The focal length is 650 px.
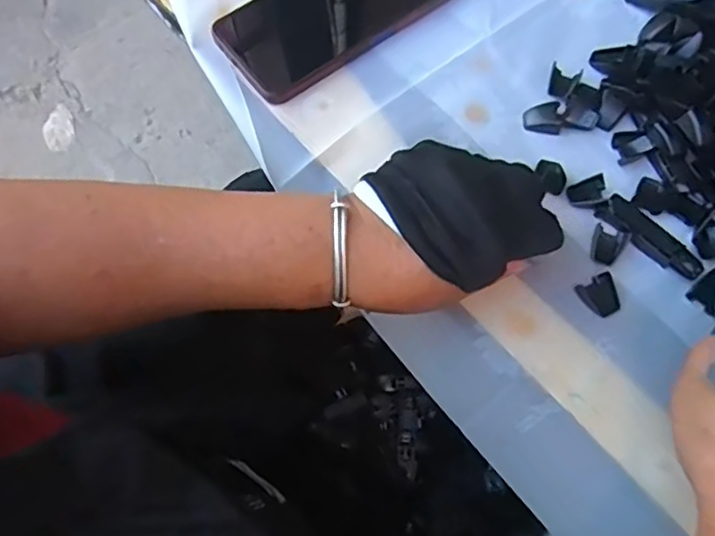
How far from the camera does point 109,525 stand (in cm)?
22.6

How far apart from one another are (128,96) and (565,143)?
2.523ft

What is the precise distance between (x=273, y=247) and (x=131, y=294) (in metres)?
0.07

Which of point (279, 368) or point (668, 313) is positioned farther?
point (279, 368)

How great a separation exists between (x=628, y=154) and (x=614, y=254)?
71 millimetres

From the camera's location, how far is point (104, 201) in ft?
1.01

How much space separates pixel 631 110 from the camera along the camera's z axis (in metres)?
0.41

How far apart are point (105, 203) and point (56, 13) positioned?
0.89 m

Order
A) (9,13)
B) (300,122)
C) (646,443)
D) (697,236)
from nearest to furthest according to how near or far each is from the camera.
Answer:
(646,443) < (697,236) < (300,122) < (9,13)

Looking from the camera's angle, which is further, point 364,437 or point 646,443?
point 364,437

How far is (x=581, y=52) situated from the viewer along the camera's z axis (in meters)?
0.43

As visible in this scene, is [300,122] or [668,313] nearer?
[668,313]

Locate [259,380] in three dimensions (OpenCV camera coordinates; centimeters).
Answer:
(-7.2, 8.3, 48.0)

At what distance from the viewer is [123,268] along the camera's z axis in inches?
11.86

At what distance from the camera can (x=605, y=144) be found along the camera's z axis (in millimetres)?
408

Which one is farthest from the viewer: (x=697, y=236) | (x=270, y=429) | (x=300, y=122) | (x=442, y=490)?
(x=442, y=490)

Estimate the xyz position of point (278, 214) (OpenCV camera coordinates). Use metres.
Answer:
(-0.038, -0.026, 0.314)

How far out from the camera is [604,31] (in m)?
0.44

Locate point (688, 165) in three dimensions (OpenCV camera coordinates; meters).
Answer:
(0.196, -0.061, 0.384)

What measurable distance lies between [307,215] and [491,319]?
12.3cm

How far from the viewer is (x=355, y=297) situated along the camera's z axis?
0.32 meters

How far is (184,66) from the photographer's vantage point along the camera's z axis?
97.7 centimetres

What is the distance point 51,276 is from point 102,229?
30 mm
